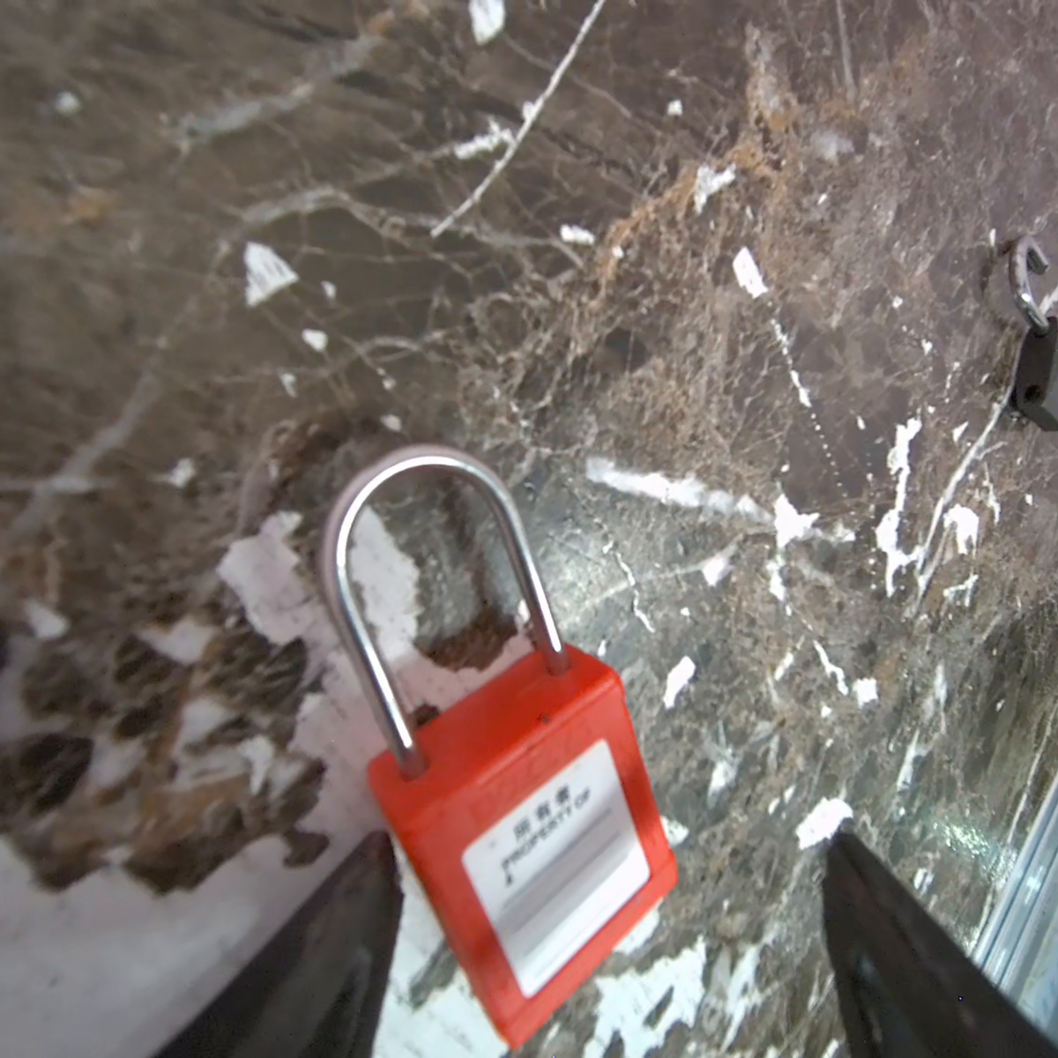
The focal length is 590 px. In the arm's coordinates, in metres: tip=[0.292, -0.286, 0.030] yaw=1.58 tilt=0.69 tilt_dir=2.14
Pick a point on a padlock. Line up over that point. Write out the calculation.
Padlock: pixel (513, 791)
Where the gripper would land: (586, 858)
Gap right in the image ≈ -0.013 m
Gap up in the image ≈ 0.015 m
Image right, in the arm's axes = (cos(yaw), sin(yaw)) = (cos(1.58), sin(1.58)) = (-0.009, 1.000)
Image up, in the arm's axes = (-sin(yaw), cos(yaw)) = (-1.000, -0.009)
Move = gap right * image right + gap up * image up = -0.013 * (-0.009, 1.000) + 0.015 * (-1.000, -0.009) = (-0.015, -0.013) m
Target = tip + move = (0.292, -0.286) + (-0.015, -0.013) = (0.277, -0.299) m
Distance to move = sqrt((-0.015)^2 + (-0.013)^2) = 0.01985 m
Already lined up (within 0.02 m)? 0.01985 < 0.02, so yes
